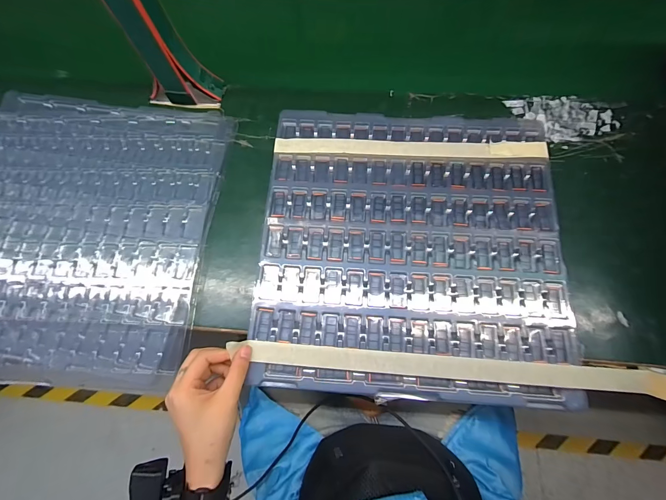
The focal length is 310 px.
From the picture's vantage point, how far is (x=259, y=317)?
389mm

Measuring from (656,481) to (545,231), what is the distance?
3.828 feet

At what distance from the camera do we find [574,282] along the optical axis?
0.404 meters

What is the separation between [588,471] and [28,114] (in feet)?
5.410

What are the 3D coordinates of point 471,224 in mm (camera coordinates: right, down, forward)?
(189, -35, 419)

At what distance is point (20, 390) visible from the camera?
1.061 m

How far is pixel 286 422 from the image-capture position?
0.541 metres

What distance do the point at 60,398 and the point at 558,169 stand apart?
1630 mm

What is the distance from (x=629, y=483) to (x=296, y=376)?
1.270m

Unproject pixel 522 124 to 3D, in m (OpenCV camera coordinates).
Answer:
(0.288, -0.191, 0.470)

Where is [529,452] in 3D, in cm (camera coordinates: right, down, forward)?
(63.1, 64.9, 98.9)

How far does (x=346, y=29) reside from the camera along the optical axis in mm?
1357

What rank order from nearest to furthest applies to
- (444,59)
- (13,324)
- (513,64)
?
(13,324) → (513,64) → (444,59)

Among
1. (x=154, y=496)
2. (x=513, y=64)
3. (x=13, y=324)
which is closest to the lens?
(x=154, y=496)

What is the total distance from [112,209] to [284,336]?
1.009ft

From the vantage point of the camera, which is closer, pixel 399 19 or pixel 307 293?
pixel 307 293

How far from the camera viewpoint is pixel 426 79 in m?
1.358

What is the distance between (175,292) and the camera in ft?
1.314

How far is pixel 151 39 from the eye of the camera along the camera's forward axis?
15.81 inches

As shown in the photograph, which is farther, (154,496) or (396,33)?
(396,33)

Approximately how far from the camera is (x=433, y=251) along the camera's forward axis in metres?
0.409

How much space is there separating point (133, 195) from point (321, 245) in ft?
0.930

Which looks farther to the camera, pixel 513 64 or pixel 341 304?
pixel 513 64
